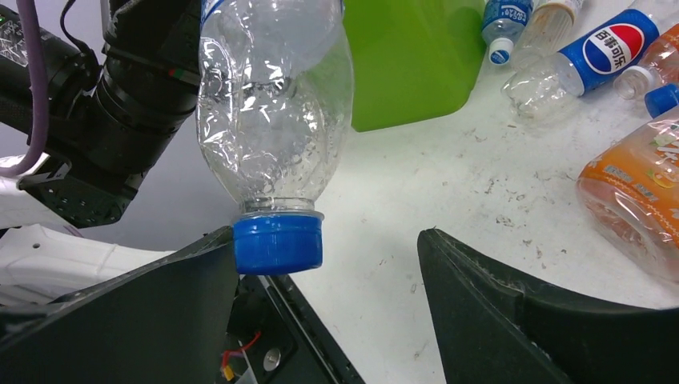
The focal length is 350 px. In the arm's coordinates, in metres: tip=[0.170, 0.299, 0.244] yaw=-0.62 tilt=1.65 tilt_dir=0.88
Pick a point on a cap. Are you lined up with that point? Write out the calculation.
Cap: pixel (276, 239)
Where the gripper would land, going straight down: (330, 234)
Offset right in the image ≈ 0.008 m, after correcting for the viewing angle (in raw pixels, the point is left of the landing spot)
Offset up in the image ≈ -0.028 m
Image right, in the arm's axes = (cos(yaw), sin(yaw)) = (cos(-0.62), sin(-0.62)) = (0.814, -0.581)
Image up, in the arm's axes = (-sin(yaw), cos(yaw)) = (0.581, 0.814)
Move = offset right × image right + offset up × image up = 0.008 × (0.814, -0.581) + (-0.028) × (0.581, 0.814) = (-0.010, -0.027) m
Goal = tip + move = (0.170, 0.299) + (-0.010, -0.027) = (0.160, 0.272) m
Distance to move = √((-0.010)² + (-0.027)²) = 0.029 m
Lined up (within 0.02 m)? 0.029 ≥ 0.02, so no
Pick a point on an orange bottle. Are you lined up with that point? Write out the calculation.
Orange bottle: pixel (628, 180)
Where the gripper would land, going straight down: (330, 234)
Offset right in the image ≈ 0.139 m
Offset up in the image ≈ 0.088 m
Image right, in the arm's axes = (cos(yaw), sin(yaw)) = (cos(-0.62), sin(-0.62)) = (0.814, -0.581)
Image up, in the arm's axes = (-sin(yaw), cos(yaw)) = (0.581, 0.814)
Move = offset right × image right + offset up × image up = 0.139 × (0.814, -0.581) + 0.088 × (0.581, 0.814) = (0.164, -0.009) m
Goal = tip + move = (0.170, 0.299) + (0.164, -0.009) = (0.334, 0.290) m
Distance to move = √(0.164² + (-0.009)²) = 0.164 m
Lined up (within 0.02 m)? 0.164 ≥ 0.02, so no
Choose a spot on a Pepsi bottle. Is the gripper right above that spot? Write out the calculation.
Pepsi bottle: pixel (543, 88)
Where the gripper would land, going straight down: (330, 234)
Offset right in the image ≈ 0.144 m
Offset up in the image ≈ 0.260 m
Image right, in the arm's axes = (cos(yaw), sin(yaw)) = (cos(-0.62), sin(-0.62)) = (0.814, -0.581)
Image up, in the arm's axes = (-sin(yaw), cos(yaw)) = (0.581, 0.814)
Move = offset right × image right + offset up × image up = 0.144 × (0.814, -0.581) + 0.260 × (0.581, 0.814) = (0.268, 0.128) m
Goal = tip + move = (0.170, 0.299) + (0.268, 0.128) = (0.438, 0.427) m
Distance to move = √(0.268² + 0.128²) = 0.297 m
Lined up (within 0.02 m)? 0.297 ≥ 0.02, so no
